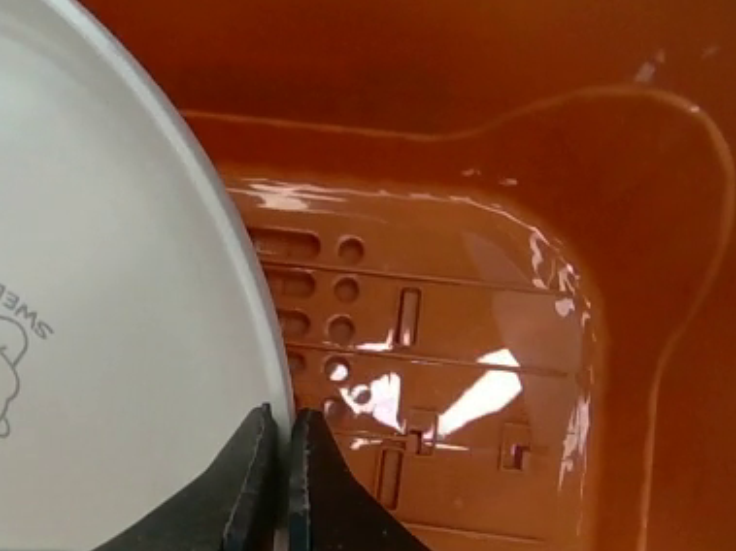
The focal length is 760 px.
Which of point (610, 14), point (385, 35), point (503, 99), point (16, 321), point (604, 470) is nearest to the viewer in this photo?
point (16, 321)

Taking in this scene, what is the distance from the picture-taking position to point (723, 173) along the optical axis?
212mm

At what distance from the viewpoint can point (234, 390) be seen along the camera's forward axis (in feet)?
0.462

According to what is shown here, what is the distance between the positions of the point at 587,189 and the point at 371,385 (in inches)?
4.09

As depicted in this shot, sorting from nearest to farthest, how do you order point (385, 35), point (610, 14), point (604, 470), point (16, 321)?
point (16, 321)
point (610, 14)
point (385, 35)
point (604, 470)

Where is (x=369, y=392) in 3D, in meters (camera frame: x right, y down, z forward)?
(0.001, 0.045, 0.288)

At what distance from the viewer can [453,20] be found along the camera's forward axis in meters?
0.211

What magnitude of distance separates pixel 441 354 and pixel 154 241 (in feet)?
0.557

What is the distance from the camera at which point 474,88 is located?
241 millimetres

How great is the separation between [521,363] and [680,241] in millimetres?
78

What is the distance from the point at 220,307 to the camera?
0.455 ft

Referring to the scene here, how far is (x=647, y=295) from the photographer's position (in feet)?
0.870

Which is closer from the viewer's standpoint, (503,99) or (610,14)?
(610,14)

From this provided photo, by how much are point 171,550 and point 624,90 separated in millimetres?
188

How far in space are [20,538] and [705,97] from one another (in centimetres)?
20.1

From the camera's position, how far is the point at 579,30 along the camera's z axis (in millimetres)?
207

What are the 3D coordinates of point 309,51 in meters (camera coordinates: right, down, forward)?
(-0.018, -0.066, 0.231)

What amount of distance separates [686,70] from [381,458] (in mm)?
163

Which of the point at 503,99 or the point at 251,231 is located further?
the point at 251,231

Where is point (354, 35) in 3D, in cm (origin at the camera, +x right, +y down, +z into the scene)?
(-0.4, -6.7, 22.2)

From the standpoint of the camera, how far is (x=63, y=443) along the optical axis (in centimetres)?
15.8

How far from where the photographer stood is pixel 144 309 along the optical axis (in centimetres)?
14.6

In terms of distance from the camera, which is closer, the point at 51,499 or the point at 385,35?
the point at 51,499
